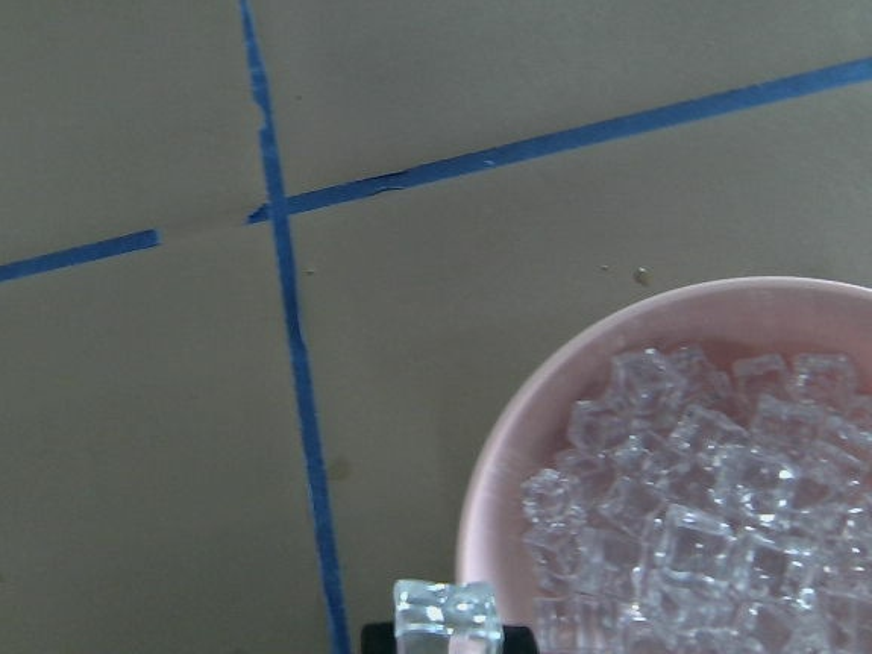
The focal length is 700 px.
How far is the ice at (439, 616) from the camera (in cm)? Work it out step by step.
Actual size ≈ 2.2 cm
Edges: (396, 616), (498, 616)
Apparent size = 498 - 396 = 102 px
Depth = focal length * actual size / apparent size = 700 * 2.2 / 102 = 15.1 cm
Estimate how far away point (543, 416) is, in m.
0.269
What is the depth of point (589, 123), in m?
0.340
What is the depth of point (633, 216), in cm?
33.0
